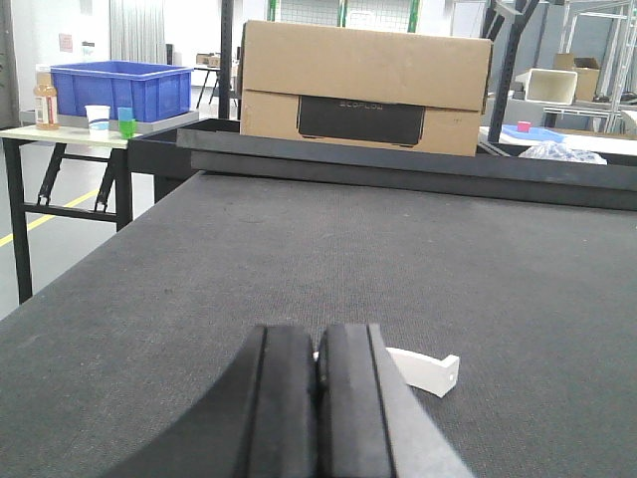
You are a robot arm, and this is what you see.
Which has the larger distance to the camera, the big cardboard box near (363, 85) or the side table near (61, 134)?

The side table

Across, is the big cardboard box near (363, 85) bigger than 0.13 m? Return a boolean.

True

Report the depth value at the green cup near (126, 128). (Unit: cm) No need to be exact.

140 cm

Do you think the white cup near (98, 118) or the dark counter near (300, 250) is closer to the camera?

The dark counter

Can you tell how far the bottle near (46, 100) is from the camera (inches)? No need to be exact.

55 in

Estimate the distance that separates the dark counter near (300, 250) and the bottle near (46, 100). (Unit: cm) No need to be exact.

112 cm

